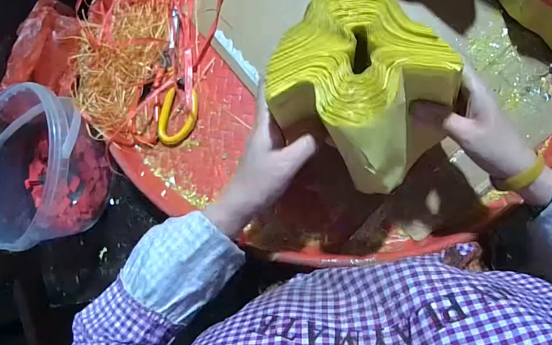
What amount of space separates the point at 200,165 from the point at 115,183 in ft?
0.470

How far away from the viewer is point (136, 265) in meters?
0.324

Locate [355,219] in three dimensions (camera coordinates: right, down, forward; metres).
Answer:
(0.091, 0.053, 0.408)

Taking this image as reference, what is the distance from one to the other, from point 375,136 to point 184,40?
347 millimetres

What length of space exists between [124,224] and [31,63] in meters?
0.290

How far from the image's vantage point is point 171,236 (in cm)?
32.5

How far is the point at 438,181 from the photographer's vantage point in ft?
1.279

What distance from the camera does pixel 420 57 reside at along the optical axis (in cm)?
25.2

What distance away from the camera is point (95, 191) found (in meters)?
0.494

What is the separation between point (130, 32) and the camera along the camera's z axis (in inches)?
19.02

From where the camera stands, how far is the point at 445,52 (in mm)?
245

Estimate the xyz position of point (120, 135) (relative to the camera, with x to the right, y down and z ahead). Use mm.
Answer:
(-213, -55, 466)

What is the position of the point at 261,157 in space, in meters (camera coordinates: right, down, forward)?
(-0.012, -0.013, 0.306)

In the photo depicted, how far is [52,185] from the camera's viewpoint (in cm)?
36.4

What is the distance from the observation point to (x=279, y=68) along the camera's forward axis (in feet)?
0.916
